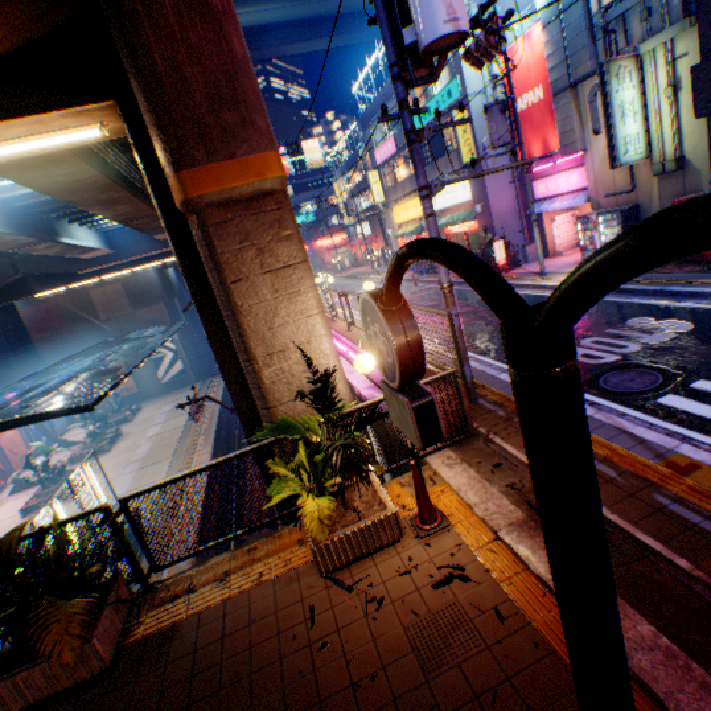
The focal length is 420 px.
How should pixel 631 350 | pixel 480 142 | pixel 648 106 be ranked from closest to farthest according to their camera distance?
1. pixel 631 350
2. pixel 648 106
3. pixel 480 142

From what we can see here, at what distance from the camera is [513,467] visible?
5912 millimetres

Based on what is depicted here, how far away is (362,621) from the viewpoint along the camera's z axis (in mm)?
4195

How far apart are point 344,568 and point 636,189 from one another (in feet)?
56.6

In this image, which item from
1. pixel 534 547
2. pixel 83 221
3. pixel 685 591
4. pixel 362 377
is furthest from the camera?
pixel 83 221

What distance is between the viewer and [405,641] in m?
3.86

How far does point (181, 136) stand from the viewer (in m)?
5.47

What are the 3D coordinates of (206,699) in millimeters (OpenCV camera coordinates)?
(-1326, 3092, 3950)

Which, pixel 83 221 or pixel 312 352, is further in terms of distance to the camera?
pixel 83 221

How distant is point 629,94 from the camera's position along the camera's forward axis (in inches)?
534

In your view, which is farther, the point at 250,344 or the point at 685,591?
the point at 250,344

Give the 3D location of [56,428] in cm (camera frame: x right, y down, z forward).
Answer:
(-2710, 660, 4001)

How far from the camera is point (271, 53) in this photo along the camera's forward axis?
4407 cm

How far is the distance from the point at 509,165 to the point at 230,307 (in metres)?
5.68

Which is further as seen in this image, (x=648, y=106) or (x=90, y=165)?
(x=648, y=106)

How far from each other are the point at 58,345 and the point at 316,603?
4779 cm

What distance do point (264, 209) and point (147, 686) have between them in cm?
559

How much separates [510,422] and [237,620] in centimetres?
502

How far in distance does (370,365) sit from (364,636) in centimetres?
302

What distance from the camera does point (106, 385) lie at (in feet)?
144

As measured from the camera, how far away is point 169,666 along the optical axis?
442cm

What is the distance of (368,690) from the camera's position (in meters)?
3.56

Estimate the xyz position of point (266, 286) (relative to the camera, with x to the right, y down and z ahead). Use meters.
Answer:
(-1.28, -1.02, 6.19)
